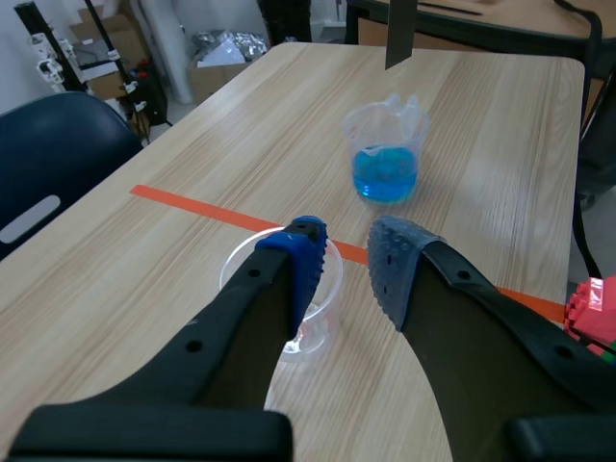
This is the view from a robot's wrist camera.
Find how much deeper pixel 452,69 is than pixel 201,246 in this image. Use millimetres.
234
What depth would a depth sensor at the camera report for pixel 294,374 (millimetres)?
318
What's the z-distance of pixel 37,248 from the camera (millimetres)?
471
Tell me if pixel 394,170 is farther away than pixel 224,61.
no
What is the distance between the camera and pixel 200,255 (millimetres)?
428
Length of the straight line joining pixel 224,61 and pixel 394,170 (millimetres)?
2162
For the log: distance between pixel 294,374 and pixel 201,246 (millimetres)?
194
